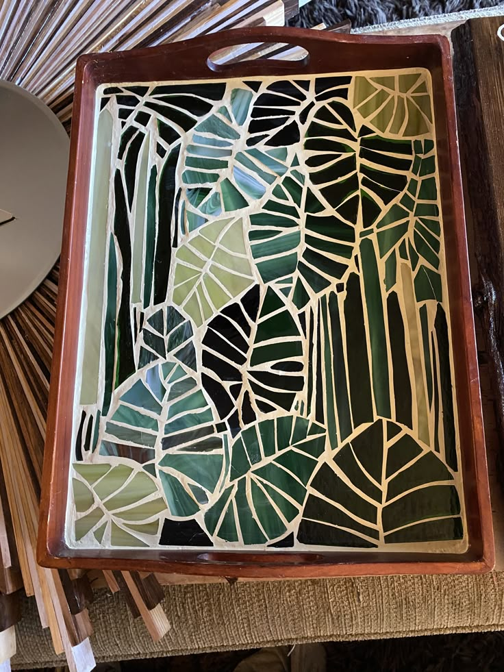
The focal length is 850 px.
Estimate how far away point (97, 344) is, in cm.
72.4
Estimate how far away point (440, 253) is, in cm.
70.6
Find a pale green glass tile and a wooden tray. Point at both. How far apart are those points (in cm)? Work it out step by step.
Pale green glass tile: pixel (98, 261), depth ≈ 74.0 cm
Wooden tray: pixel (264, 316), depth ≈ 71.7 cm
Gap across the image ≈ 15.2 cm
Depth gap = 74.0 - 71.7 = 2.3 cm
Distance = √(gap across the image² + depth gap²) = √(15.2² + 2.3²) = 15.4 cm
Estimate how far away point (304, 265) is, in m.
0.724
